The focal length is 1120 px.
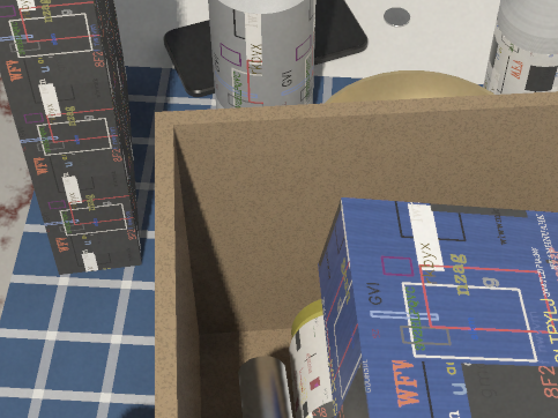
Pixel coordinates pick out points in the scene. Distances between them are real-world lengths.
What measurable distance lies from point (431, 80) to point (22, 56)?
342mm

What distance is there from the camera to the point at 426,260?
22.20 inches

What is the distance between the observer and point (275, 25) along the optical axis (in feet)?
2.500

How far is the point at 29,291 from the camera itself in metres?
0.798

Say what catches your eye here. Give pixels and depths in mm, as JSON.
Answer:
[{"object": "coin", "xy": [396, 16], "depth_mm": 963}, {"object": "bottle", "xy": [540, 25], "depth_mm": 787}, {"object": "box", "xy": [61, 75], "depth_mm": 649}]

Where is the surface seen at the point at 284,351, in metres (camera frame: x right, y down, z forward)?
(0.004, 0.097, 0.763)

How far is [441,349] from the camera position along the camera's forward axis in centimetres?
53.0

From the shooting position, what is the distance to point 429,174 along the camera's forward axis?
648 millimetres

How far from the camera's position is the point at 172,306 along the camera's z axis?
20.87 inches

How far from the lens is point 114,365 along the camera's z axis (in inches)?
29.97

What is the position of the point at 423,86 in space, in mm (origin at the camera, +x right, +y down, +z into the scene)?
(111, -95, 857)

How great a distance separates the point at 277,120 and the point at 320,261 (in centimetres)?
8.2

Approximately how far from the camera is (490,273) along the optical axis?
566 mm
